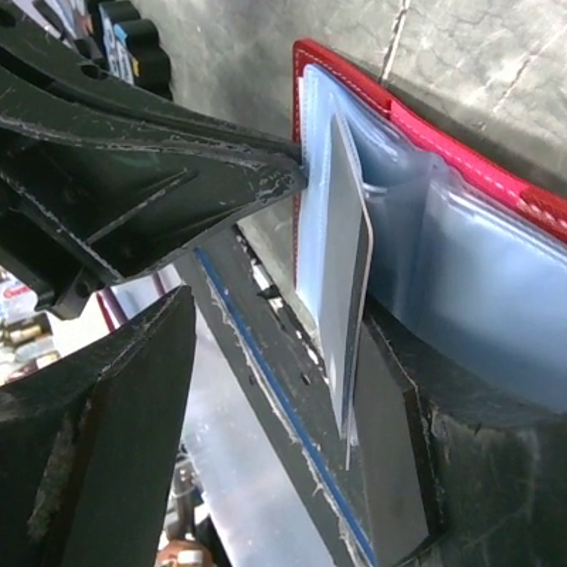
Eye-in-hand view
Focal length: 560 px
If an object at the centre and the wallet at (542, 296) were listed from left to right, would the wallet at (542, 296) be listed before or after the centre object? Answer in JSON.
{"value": "after"}

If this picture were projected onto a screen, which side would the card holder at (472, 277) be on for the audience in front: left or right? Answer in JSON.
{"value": "right"}

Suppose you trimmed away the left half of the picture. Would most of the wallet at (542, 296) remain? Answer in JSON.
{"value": "yes"}

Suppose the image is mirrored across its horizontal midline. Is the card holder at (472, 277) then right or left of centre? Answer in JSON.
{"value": "right"}

